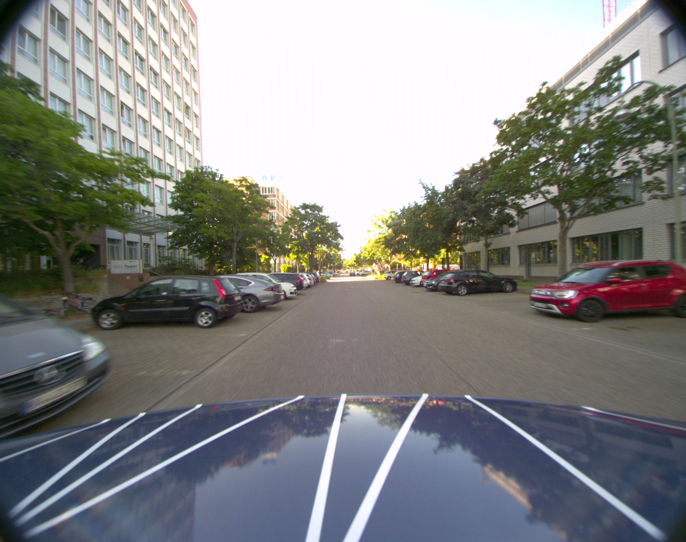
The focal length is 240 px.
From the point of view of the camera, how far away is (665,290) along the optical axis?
248 inches

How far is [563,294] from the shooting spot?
673cm

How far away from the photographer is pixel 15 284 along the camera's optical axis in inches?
422

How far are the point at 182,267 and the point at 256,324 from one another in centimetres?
1804

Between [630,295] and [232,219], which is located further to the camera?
[232,219]

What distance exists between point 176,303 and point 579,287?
1113 cm

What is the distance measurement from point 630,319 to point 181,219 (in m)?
28.5

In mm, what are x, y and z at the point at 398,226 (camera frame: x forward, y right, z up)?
(33448, 7534, 6569)

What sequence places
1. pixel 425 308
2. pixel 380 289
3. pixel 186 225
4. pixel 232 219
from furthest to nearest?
pixel 186 225, pixel 232 219, pixel 380 289, pixel 425 308

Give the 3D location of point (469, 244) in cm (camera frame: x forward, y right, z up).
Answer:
(3400, 1769, 418)

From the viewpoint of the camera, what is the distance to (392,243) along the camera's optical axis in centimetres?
3469

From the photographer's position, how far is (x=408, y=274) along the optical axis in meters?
24.1

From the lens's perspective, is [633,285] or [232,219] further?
[232,219]

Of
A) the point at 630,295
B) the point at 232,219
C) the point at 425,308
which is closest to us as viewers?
the point at 630,295

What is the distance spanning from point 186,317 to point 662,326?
12354 millimetres

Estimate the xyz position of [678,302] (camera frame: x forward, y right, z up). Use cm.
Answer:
(631, 875, -74)

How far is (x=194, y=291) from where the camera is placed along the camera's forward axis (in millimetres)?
6651

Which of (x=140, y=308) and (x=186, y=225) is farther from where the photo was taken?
(x=186, y=225)

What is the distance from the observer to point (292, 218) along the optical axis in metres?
35.0

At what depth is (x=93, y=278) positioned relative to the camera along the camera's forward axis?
1359 centimetres

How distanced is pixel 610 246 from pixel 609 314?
15009 millimetres

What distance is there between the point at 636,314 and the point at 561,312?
178 cm

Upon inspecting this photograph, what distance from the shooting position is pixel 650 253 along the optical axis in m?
13.9
